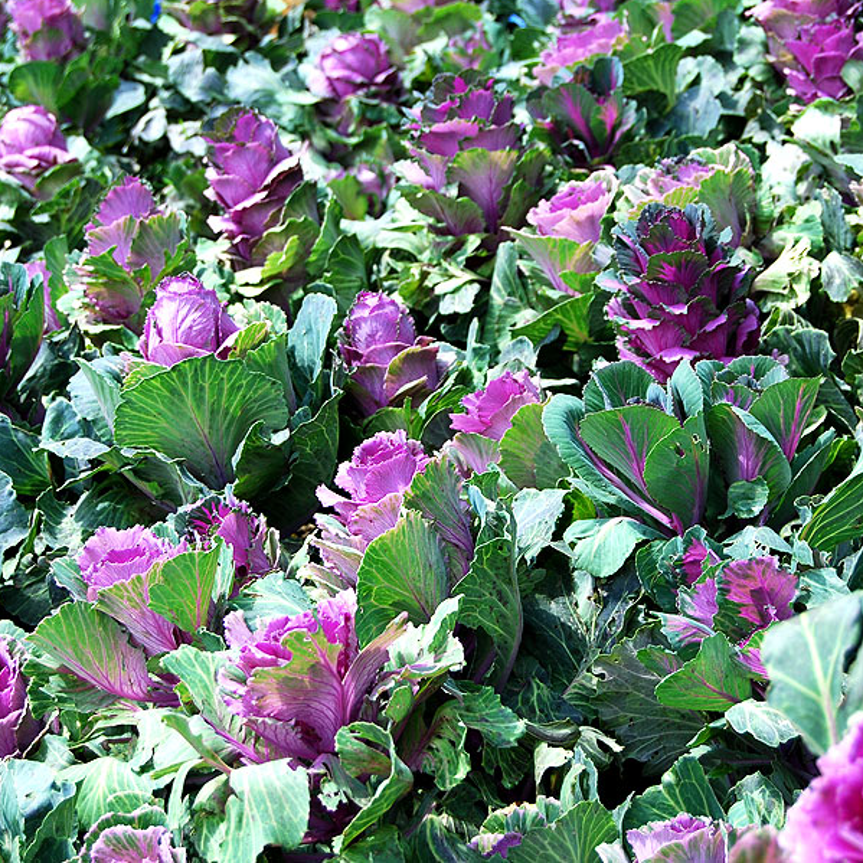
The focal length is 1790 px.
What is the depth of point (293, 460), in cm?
153.7
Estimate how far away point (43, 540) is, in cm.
156.1
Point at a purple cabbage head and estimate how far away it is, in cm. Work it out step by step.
Pixel: (679, 293)
Opposite edges: (643, 208), (705, 356)
Apparent span = sqrt((705 - 643)^2 + (356 - 208)^2) = 160 px
Physical span ≈ 13.2 cm
Depth = focal length * physical span / apparent span = 1790 * 13.2 / 160 = 147.7 cm
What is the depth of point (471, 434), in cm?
144.6
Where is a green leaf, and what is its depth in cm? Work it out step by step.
Pixel: (199, 414)
Opposite edges: (115, 421), (285, 407)
Apparent span = sqrt((285 - 115)^2 + (421 - 407)^2) = 171 px
Physical span ≈ 13.8 cm
Depth = focal length * physical span / apparent span = 1790 * 13.8 / 171 = 144.5 cm
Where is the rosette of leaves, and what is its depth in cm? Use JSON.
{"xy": [695, 444], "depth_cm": 133.0}
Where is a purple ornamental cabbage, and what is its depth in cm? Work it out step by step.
Pixel: (301, 680)
Opposite edges: (228, 738), (396, 628)
Apparent span = sqrt((396 - 228)^2 + (738 - 628)^2) = 201 px
Physical span ≈ 13.7 cm
Depth = focal length * physical span / apparent span = 1790 * 13.7 / 201 = 122.0 cm
